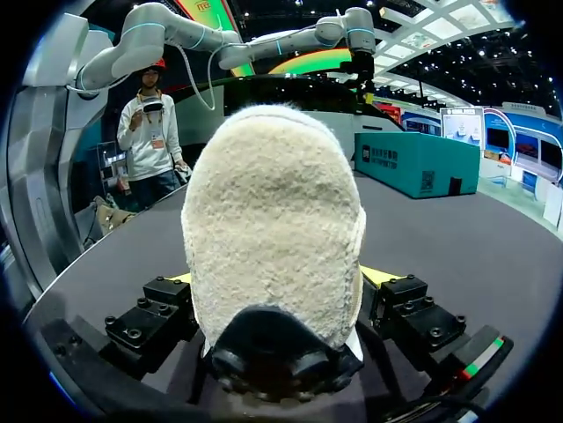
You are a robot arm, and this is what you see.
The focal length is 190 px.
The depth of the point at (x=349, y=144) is 246cm.
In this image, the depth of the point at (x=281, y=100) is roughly 232cm.
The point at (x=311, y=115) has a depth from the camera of 231cm.
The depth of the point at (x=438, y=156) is 29cm.
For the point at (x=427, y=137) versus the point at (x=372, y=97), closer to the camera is the point at (x=427, y=137).
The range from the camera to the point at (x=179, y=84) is 269cm.
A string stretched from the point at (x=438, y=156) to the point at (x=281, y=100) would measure 245cm.
